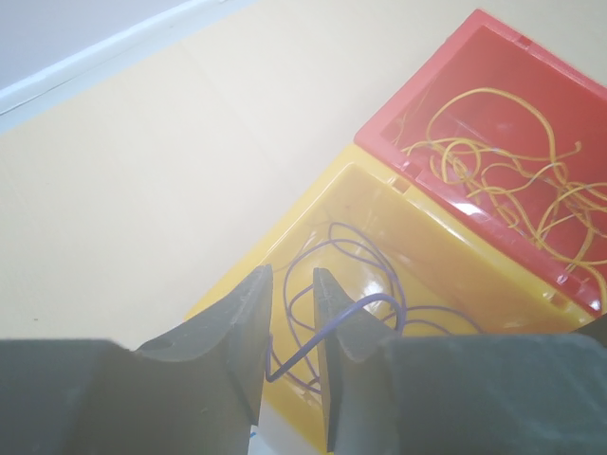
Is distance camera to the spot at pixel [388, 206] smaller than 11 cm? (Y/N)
N

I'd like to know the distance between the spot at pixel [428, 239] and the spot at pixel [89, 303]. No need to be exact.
It's about 21 cm.

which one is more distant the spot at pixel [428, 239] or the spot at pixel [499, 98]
That would be the spot at pixel [499, 98].

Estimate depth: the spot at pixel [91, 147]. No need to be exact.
27 cm from the camera.

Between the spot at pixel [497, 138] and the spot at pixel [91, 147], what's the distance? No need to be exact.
Approximately 29 cm.

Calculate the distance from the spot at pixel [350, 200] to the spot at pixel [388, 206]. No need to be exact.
Estimated: 3 cm.

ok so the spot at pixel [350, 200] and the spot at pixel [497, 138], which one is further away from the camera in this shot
The spot at pixel [497, 138] lies farther out.

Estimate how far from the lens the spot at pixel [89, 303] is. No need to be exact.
24 cm or so.

